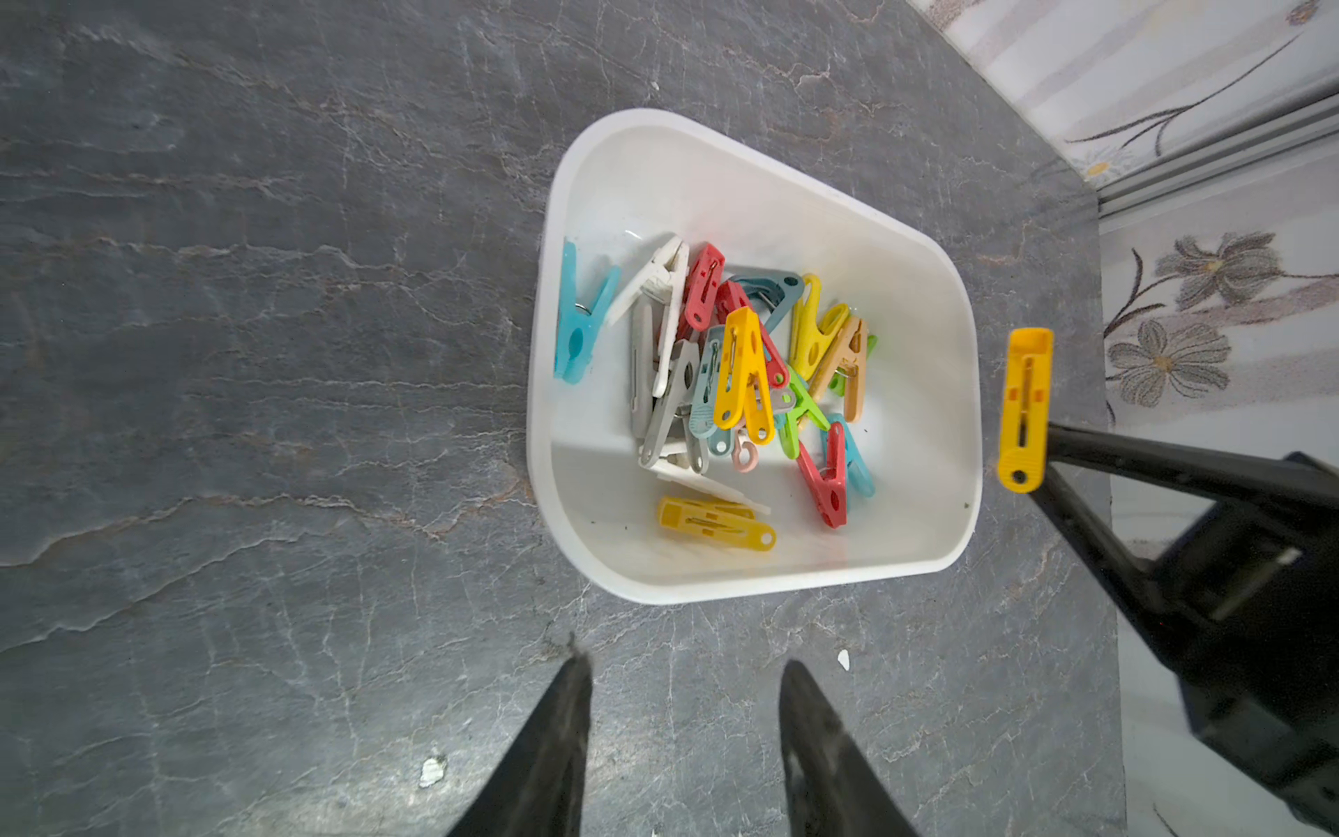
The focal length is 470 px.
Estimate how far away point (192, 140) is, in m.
0.151
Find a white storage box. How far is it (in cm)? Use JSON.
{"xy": [653, 176], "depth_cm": 19.2}
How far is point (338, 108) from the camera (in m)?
0.173
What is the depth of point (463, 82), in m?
0.197
